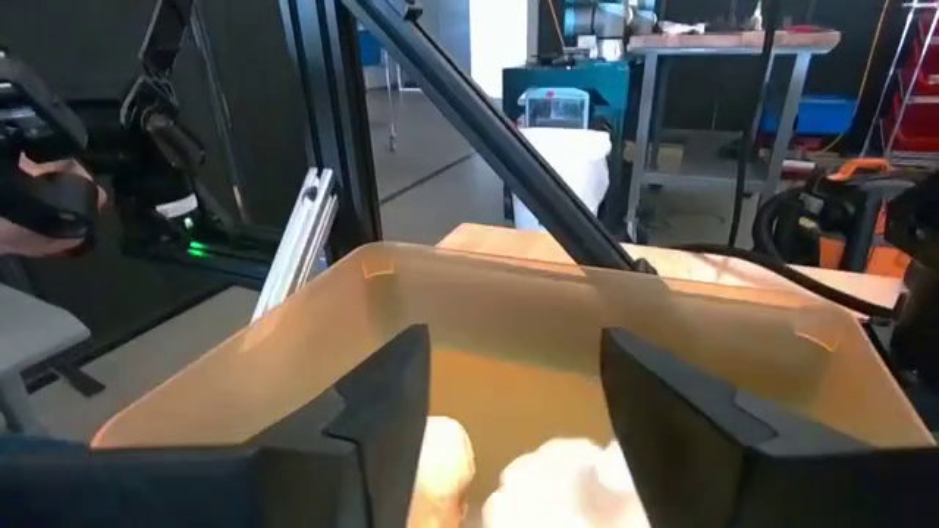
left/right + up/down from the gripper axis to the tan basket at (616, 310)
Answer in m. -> 0.066 m to the right / 0.055 m down
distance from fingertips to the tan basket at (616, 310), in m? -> 0.159 m
